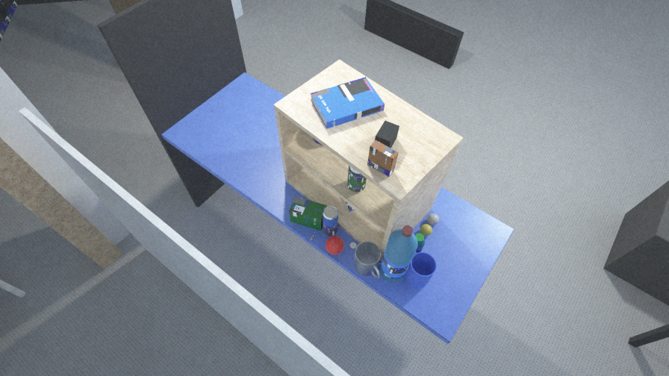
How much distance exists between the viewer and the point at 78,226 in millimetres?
1709

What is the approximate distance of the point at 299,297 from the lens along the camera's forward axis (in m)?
1.93

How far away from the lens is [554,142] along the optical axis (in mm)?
2504

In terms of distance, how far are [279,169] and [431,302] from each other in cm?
76.9

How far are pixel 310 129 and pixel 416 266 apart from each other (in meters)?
0.61

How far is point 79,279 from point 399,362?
160.7cm

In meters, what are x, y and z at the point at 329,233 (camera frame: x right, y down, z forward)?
(-0.017, 0.162, 1.414)

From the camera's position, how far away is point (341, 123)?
3.853 feet

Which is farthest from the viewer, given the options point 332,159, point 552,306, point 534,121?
point 534,121

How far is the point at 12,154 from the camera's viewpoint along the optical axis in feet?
4.35

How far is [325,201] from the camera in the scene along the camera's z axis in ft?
4.92

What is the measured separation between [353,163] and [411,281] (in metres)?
0.48

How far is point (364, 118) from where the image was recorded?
3.906 ft

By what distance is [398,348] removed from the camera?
5.933 ft

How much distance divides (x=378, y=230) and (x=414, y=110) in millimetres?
460

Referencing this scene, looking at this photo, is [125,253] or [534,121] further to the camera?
[534,121]

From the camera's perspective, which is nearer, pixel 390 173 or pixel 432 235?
pixel 390 173

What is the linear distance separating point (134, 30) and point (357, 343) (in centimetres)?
155.6

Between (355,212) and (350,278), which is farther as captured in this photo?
(350,278)

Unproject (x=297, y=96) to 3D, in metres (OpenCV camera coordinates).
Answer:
(-0.116, -0.288, 1.237)

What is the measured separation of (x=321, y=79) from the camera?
1282mm

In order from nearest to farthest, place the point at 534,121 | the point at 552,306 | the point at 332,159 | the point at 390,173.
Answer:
1. the point at 390,173
2. the point at 332,159
3. the point at 552,306
4. the point at 534,121

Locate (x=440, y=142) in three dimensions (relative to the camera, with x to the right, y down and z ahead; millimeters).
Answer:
(310, -132, 1145)
